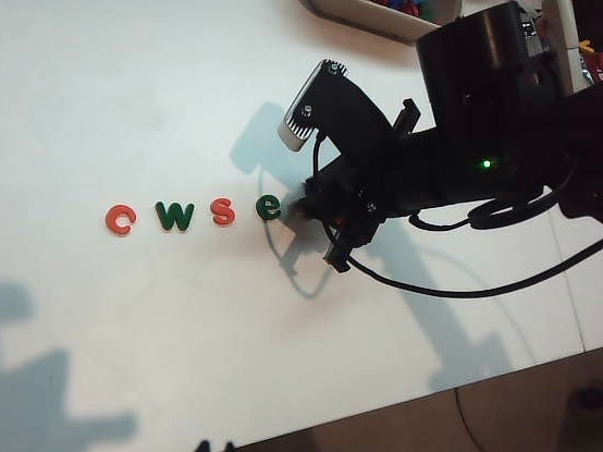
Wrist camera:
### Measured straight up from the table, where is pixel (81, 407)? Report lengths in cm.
0.0 centimetres

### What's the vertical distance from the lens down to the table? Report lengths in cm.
40.7 centimetres

